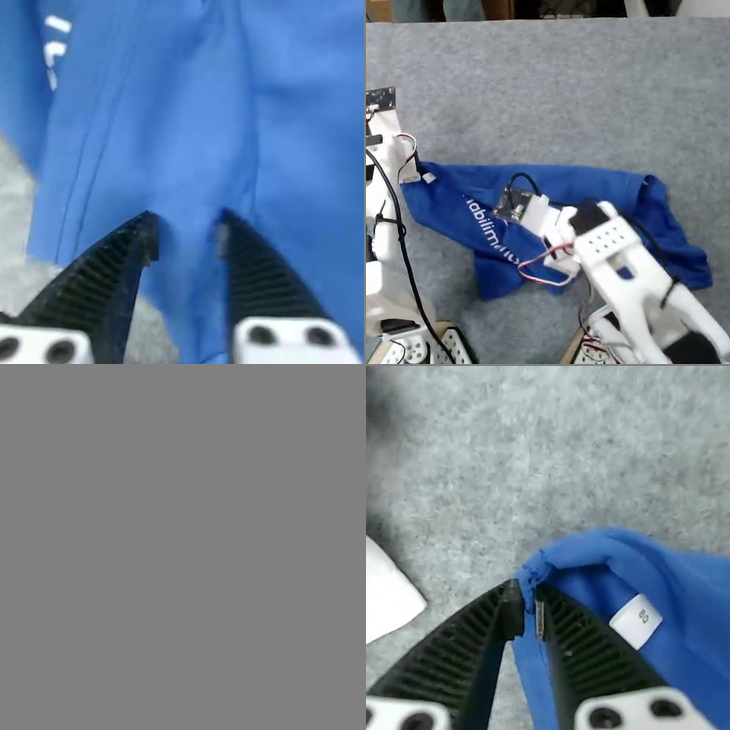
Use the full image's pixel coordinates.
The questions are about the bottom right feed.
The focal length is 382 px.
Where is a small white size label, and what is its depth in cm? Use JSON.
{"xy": [638, 620], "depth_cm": 12.8}
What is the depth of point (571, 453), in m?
0.130
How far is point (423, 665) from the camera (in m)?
0.087
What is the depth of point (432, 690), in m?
0.080
